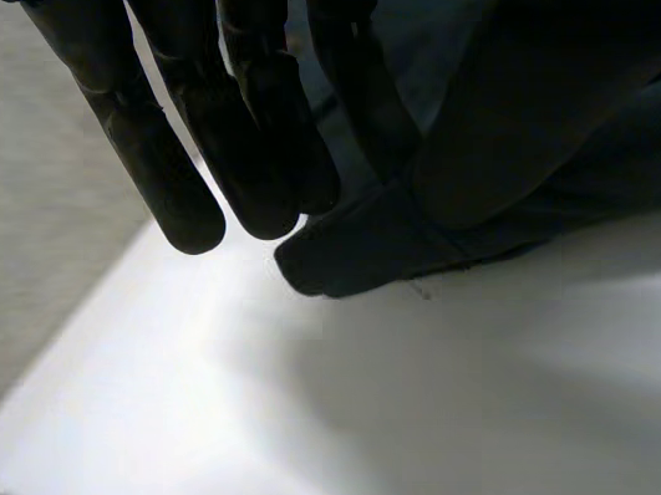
### Quick one: depth of the point at (61, 342)? (Unit: m) A rough figure will do.
0.44

### camera to the point at (6, 45) distance pls
(Unit: m) A rough figure will do.
0.46

### What's the range from the camera to the point at (56, 103)? (Unit: m) A rough figure will do.
0.49

